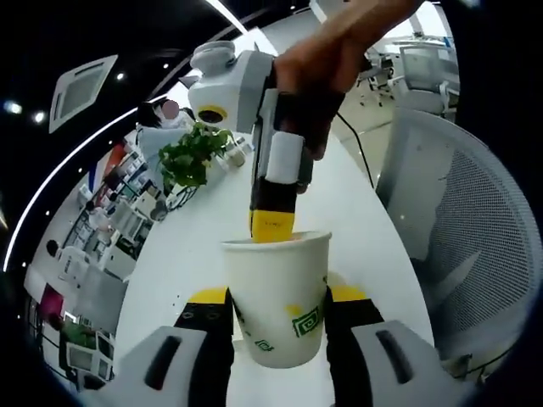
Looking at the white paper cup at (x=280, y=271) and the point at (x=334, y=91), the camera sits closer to the white paper cup at (x=280, y=271).
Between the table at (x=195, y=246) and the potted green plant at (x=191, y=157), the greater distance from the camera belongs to the potted green plant.
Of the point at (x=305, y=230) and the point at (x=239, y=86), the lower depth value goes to the point at (x=239, y=86).
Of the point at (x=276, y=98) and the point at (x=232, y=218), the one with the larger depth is the point at (x=232, y=218).
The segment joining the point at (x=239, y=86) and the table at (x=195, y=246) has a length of 23 inches.
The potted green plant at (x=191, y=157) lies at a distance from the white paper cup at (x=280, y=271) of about 28 inches.
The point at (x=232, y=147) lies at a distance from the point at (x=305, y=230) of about 23 inches.
